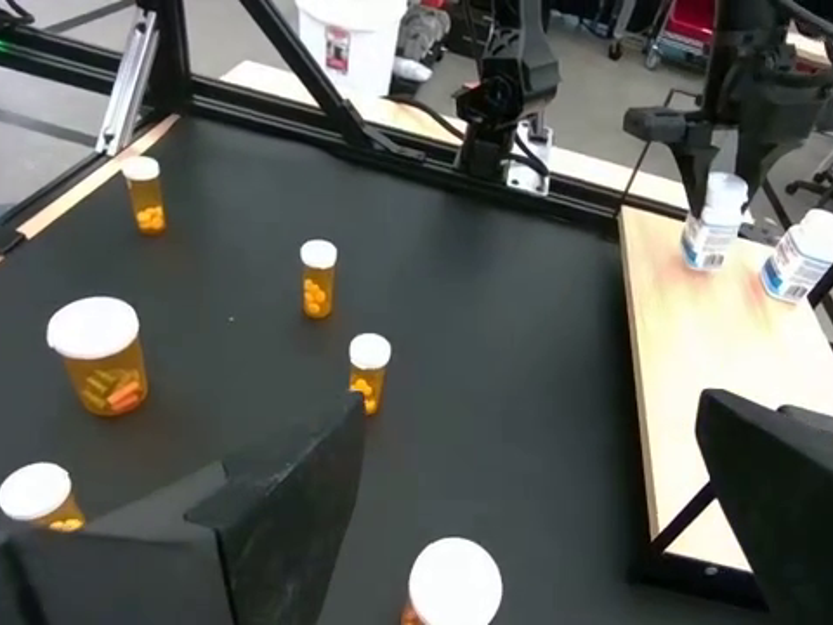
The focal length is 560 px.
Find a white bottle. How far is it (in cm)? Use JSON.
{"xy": [804, 257], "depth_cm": 52.0}
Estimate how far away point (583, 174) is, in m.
0.72
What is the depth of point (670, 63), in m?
4.13
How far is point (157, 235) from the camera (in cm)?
48.4
